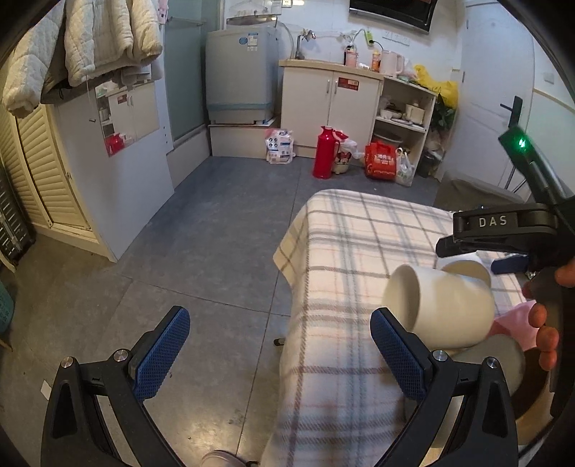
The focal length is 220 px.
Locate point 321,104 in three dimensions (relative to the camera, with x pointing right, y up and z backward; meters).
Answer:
(0.306, 1.027, -1.354)

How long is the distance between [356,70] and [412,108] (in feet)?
1.882

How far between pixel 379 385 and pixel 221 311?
0.666 metres

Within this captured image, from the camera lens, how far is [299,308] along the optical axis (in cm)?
20.1

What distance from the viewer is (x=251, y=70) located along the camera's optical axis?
3.796 ft

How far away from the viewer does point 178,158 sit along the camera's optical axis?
4.154ft

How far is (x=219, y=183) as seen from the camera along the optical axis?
1.346 m

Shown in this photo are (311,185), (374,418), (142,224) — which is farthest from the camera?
(311,185)

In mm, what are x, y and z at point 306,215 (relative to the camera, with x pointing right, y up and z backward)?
(37, 43, -305)

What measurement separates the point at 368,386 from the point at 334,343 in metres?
0.049

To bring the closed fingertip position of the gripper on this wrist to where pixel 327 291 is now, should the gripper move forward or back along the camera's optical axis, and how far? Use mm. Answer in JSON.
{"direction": "forward", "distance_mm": 76}

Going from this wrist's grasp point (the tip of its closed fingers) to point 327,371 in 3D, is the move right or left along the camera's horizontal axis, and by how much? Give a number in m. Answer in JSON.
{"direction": "right", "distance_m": 0.038}

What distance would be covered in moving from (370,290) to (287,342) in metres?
0.097

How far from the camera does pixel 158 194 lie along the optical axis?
1103mm

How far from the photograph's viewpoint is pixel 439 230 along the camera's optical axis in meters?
0.288

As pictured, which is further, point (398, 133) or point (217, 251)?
point (398, 133)

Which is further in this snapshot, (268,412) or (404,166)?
(404,166)

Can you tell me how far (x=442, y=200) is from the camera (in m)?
0.753

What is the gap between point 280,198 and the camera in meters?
1.246

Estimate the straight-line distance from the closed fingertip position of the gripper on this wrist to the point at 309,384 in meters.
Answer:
0.076

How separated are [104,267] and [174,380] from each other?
667 millimetres

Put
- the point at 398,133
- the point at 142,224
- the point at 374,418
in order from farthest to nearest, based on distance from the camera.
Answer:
the point at 398,133 → the point at 142,224 → the point at 374,418

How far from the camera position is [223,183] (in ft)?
4.423

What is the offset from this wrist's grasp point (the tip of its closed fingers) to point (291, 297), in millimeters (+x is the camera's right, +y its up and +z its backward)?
(44, -152, -660)

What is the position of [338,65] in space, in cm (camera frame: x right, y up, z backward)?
(41.2, 125.5, -111.4)

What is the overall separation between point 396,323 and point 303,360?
3.76 inches

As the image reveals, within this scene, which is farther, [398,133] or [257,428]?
[398,133]
